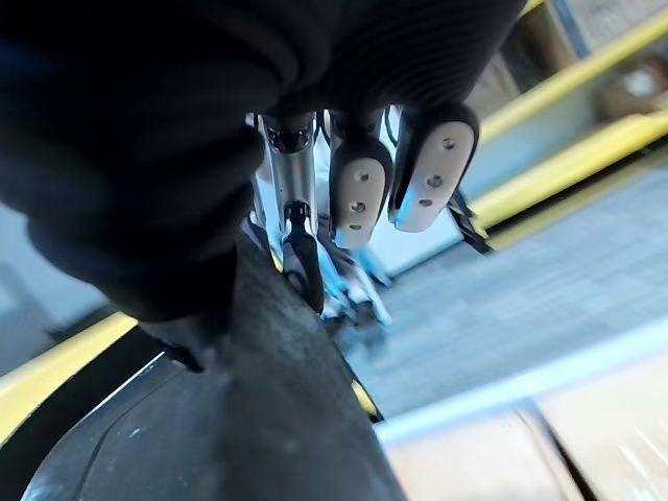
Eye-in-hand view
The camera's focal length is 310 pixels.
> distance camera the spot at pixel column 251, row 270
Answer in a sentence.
The spot at pixel column 251, row 270 sits about 9.9 cm away.
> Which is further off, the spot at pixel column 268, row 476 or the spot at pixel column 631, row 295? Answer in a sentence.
The spot at pixel column 631, row 295 is farther.
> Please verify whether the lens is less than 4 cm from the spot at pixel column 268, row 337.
Nope
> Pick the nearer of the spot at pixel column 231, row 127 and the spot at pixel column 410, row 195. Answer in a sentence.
The nearer one is the spot at pixel column 231, row 127.
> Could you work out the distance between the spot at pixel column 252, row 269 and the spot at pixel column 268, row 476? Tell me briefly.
About 5.5 cm.
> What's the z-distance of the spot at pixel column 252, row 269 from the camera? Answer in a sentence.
It's about 10.0 cm away.
